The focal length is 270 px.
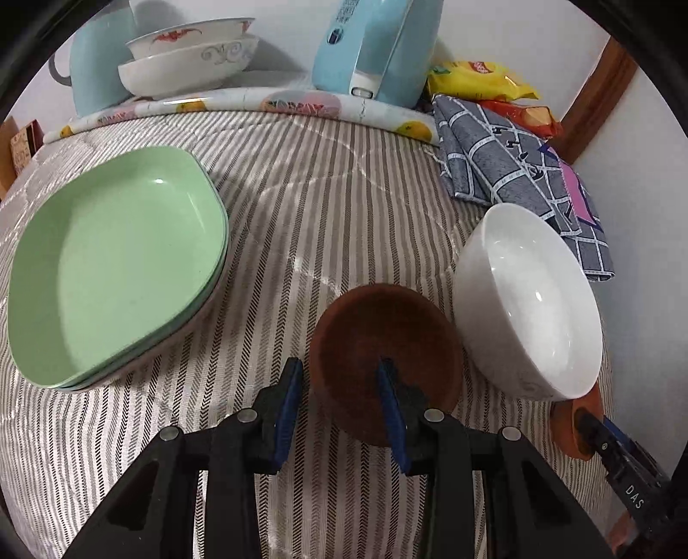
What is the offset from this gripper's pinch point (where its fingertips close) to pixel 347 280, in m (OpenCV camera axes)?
(0.005, -0.045, 0.022)

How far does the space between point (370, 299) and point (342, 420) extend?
0.178 feet

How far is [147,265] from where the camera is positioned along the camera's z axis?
119mm

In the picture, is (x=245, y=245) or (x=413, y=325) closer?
(x=413, y=325)

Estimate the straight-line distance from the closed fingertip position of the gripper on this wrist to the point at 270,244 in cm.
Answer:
8.2

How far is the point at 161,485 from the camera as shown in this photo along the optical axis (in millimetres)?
39

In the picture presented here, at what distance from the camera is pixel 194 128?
0.194 metres

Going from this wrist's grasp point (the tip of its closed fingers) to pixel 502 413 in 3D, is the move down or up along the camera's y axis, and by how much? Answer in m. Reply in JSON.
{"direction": "down", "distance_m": 0.040}

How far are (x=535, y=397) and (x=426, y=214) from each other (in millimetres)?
154

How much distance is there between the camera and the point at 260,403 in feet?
0.268

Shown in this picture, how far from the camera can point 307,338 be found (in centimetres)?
13.4

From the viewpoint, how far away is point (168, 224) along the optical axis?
12.9cm

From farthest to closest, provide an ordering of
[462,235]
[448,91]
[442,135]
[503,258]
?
[448,91], [442,135], [462,235], [503,258]

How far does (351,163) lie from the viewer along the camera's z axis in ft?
0.668

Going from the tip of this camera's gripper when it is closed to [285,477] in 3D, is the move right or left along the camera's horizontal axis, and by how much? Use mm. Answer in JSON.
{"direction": "left", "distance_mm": 25}

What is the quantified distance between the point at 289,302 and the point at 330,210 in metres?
0.074

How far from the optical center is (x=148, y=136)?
0.593 feet

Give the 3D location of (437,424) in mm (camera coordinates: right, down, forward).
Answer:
(29, 37, 68)

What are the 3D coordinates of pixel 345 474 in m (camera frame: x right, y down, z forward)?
(0.003, 0.084, 0.107)

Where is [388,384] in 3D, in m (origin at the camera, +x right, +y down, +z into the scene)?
(0.018, 0.032, 0.096)

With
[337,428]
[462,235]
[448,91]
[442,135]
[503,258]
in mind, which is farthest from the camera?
[448,91]

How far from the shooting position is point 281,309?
13.7cm

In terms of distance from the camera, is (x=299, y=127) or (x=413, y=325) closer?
(x=413, y=325)

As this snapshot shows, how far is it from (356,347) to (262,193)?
12.6 cm

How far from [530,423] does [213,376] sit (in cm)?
20.4

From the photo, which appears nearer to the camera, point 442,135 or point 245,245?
point 245,245

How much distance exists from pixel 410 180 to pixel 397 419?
20.0 centimetres
